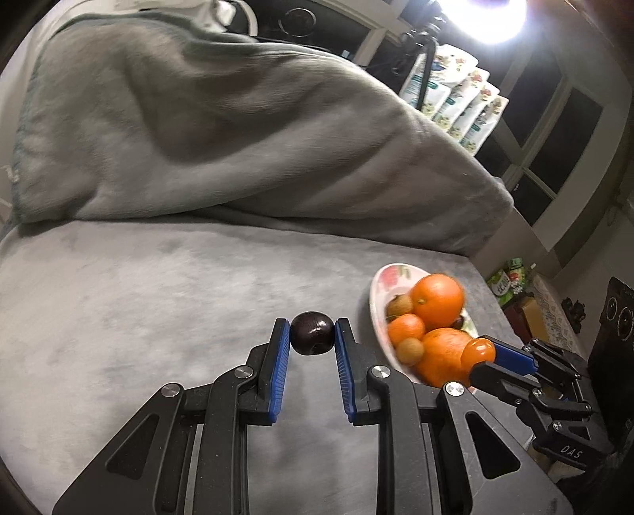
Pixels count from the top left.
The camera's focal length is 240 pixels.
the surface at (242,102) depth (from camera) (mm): 161
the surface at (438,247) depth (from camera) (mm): 440
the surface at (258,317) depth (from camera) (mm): 193
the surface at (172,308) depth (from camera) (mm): 163
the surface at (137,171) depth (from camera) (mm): 169
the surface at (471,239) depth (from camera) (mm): 457
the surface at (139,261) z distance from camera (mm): 172
